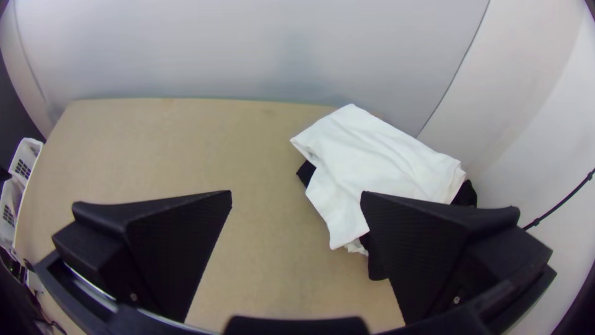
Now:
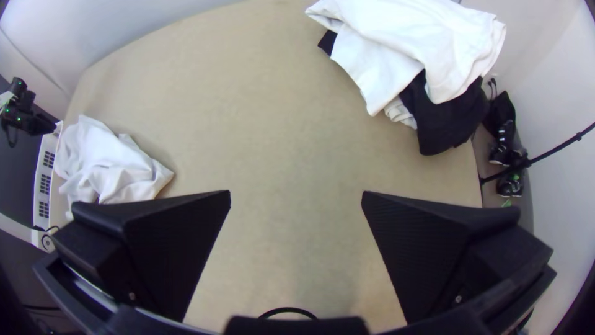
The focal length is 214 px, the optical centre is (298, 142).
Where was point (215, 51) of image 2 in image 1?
[202, 153]
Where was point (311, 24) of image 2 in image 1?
[293, 149]
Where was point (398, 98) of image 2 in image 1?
[356, 239]
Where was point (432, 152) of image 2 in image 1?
[378, 279]
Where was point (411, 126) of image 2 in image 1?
[365, 254]
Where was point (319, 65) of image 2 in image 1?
[294, 192]
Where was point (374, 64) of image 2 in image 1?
[342, 206]
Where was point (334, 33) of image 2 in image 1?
[313, 167]
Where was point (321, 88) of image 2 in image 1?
[294, 216]
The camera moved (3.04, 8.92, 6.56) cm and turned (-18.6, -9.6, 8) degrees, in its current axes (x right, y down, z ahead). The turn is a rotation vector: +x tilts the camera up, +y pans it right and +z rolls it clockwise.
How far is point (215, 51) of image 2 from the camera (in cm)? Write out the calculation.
Same point in image 1: (202, 153)
Lens distortion: too large to triangulate
Depth by eye ≈ 38.5 cm
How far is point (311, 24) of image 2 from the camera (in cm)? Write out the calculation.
Same point in image 1: (293, 149)
Lens distortion: too large to triangulate
Depth by eye ≈ 38.0 cm
